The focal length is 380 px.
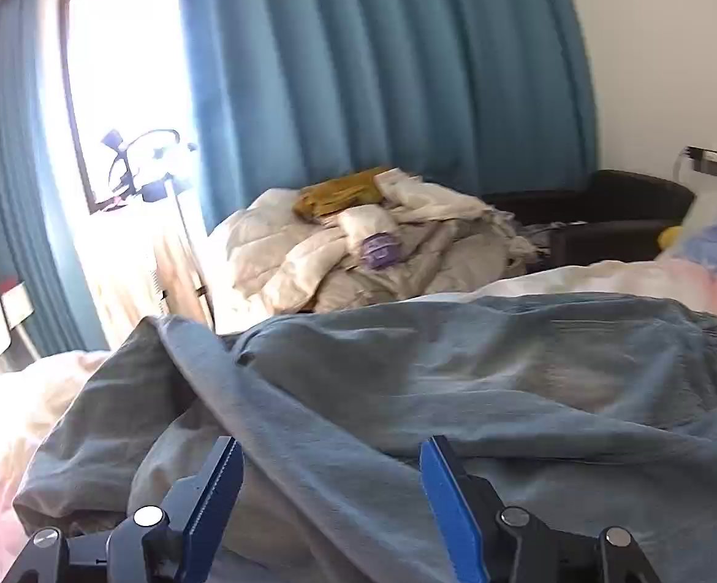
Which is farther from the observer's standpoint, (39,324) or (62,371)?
(39,324)

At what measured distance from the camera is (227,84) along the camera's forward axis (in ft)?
3.870

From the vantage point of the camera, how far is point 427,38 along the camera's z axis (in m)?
1.210

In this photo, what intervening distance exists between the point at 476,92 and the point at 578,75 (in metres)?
0.561

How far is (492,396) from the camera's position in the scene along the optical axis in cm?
28.3

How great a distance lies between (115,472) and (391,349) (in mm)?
281

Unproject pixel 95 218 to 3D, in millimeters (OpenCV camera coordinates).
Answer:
(-877, -281, 1031)

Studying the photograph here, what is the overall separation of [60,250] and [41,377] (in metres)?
1.220

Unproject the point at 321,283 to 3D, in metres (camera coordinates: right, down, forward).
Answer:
(-0.094, -0.022, 0.958)

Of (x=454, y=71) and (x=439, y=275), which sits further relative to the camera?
(x=454, y=71)

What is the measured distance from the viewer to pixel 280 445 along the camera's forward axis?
19.1 centimetres

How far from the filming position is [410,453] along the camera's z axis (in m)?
0.250

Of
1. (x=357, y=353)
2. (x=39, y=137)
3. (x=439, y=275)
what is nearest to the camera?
(x=357, y=353)

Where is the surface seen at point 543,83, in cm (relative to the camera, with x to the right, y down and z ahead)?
(80.4, -92.0, 130.1)

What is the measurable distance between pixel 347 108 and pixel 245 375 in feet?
4.249

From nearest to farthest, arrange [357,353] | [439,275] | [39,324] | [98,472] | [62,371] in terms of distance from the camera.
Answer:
[98,472], [357,353], [62,371], [439,275], [39,324]

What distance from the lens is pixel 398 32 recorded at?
1.192m

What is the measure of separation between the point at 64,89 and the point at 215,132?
957 millimetres

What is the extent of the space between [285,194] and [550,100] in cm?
119.8

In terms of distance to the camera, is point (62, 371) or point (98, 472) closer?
point (98, 472)

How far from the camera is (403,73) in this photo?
4.127 ft

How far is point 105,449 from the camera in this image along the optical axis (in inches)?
9.62

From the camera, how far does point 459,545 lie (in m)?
0.071
